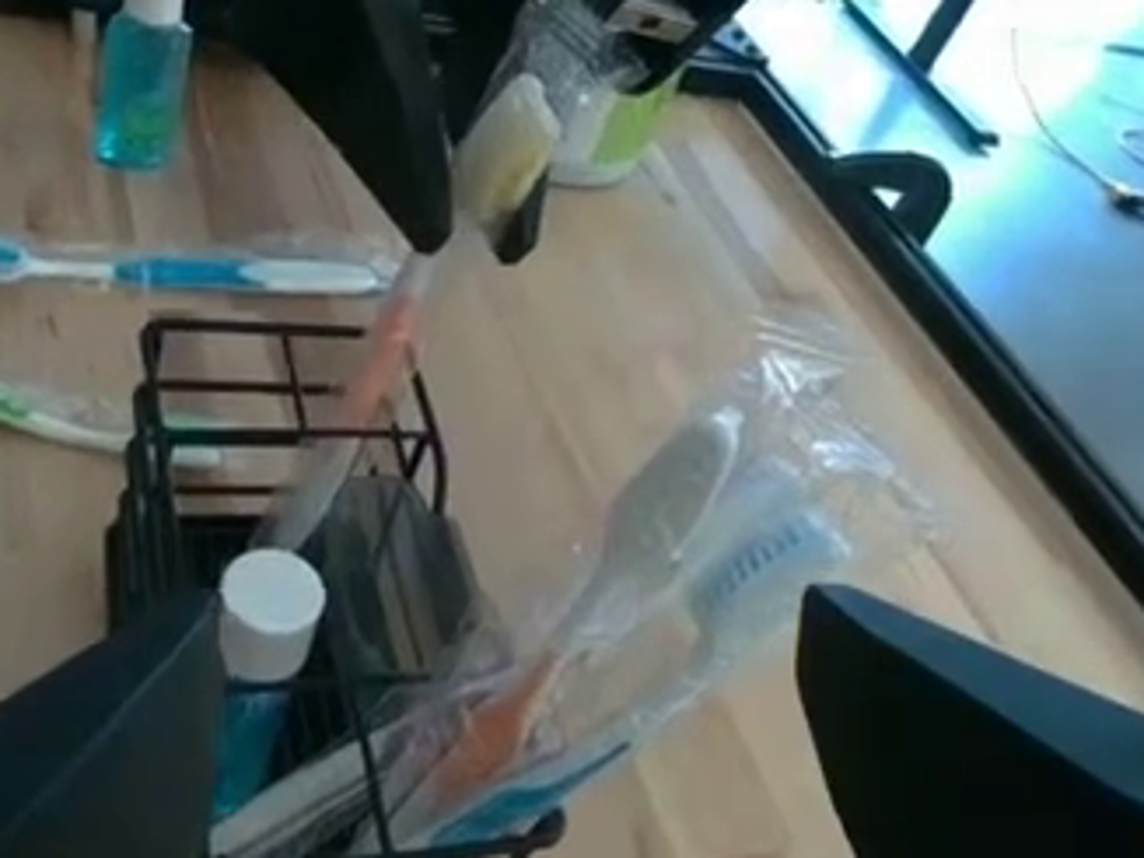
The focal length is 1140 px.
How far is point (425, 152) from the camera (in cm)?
24.1
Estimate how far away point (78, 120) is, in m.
0.52
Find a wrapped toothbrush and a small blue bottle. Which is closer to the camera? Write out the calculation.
Wrapped toothbrush: at (502, 155), depth ≈ 24.5 cm
Small blue bottle: at (141, 89), depth ≈ 48.2 cm
Compare the depths: 24.5 < 48.2
Answer: wrapped toothbrush
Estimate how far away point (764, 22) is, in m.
3.10
